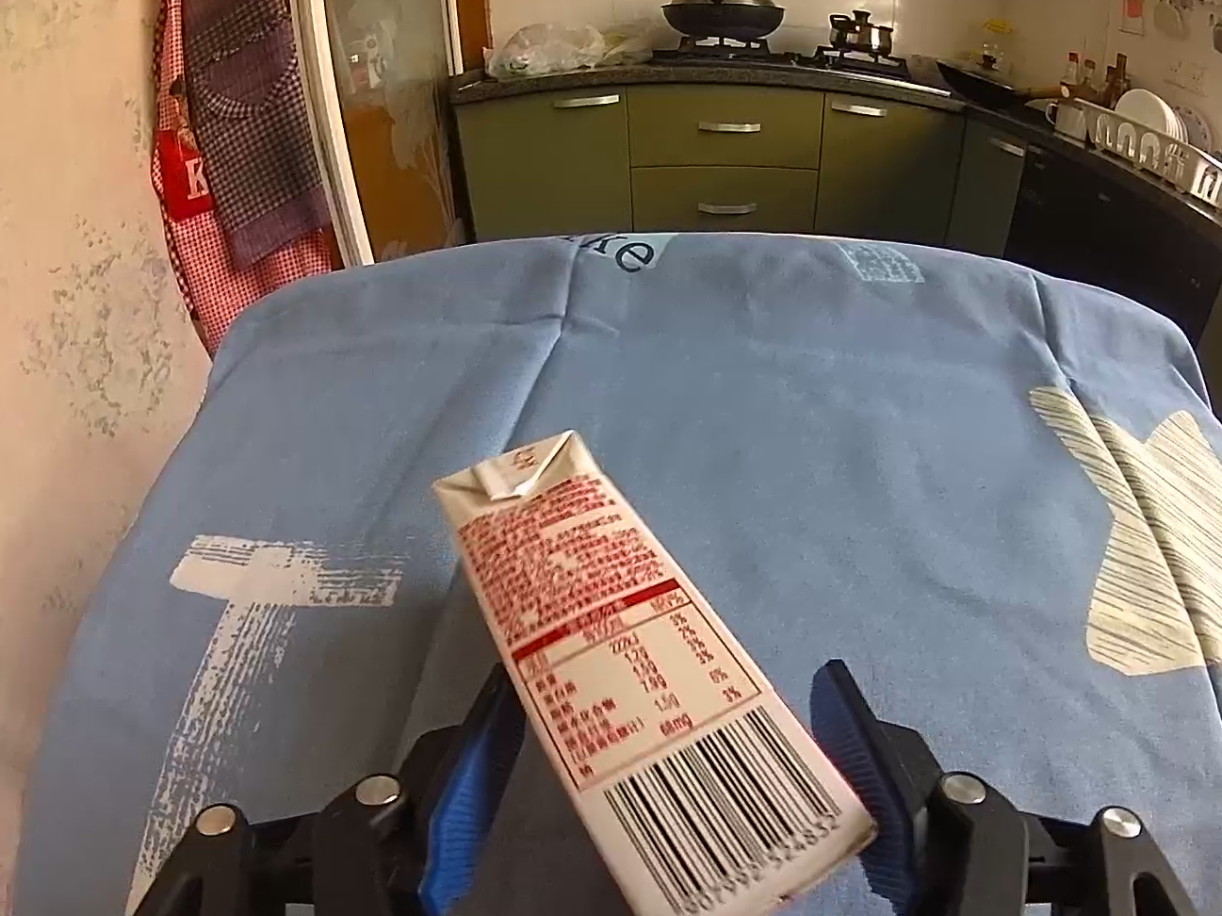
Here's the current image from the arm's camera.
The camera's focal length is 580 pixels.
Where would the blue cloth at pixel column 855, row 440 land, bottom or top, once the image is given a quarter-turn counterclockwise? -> top
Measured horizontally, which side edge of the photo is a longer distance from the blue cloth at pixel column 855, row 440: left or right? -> left
